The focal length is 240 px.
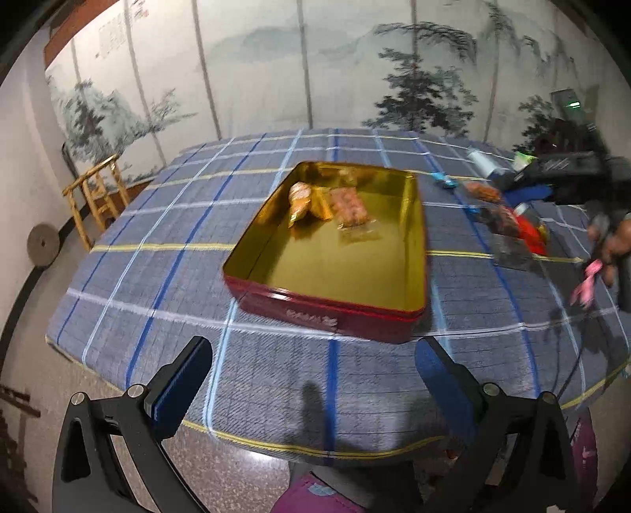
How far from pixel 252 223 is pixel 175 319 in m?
0.136

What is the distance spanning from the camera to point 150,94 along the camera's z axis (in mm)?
883

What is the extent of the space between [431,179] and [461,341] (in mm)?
316

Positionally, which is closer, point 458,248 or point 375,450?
point 375,450

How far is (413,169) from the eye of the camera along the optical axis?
1.376 feet

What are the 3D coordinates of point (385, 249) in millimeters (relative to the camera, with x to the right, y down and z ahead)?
(84, -22, 277)

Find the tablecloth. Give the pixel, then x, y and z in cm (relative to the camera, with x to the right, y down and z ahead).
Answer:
(158, 276), at (-20.7, 1.1, 27.6)

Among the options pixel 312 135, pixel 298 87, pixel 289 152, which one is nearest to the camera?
pixel 289 152

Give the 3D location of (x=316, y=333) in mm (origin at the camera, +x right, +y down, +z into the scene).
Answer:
(3, 59, 215)

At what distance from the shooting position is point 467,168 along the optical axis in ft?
1.403

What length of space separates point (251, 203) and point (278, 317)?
8.65 inches

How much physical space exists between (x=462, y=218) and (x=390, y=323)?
0.242 m

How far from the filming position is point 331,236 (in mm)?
299

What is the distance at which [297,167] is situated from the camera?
336 millimetres

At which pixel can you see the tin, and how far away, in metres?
(335,312), 0.183 metres

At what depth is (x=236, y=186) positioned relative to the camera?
0.414 metres

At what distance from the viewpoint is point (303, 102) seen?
0.959 metres

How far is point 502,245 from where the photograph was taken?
0.885 ft

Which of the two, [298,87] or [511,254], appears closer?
[511,254]
